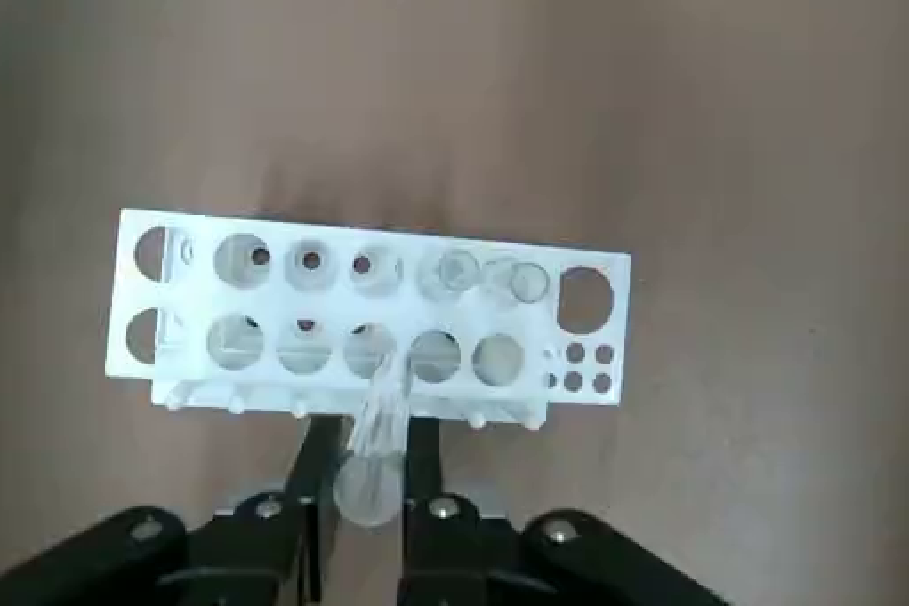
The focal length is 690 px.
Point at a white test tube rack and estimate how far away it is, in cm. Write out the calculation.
Pixel: (340, 301)
Endpoints: (111, 305), (624, 348)
Size in pixels = sqrt((624 - 111)^2 + (348 - 305)^2) = 515 px
Actual size: about 22.2 cm
Depth = focal length * actual size / size in pixels = 690 * 22.2 / 515 = 29.7 cm
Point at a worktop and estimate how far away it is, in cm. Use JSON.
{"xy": [694, 11], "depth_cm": 41.8}
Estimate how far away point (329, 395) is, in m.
0.301
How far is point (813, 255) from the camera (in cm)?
42.4
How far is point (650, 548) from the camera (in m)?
0.403
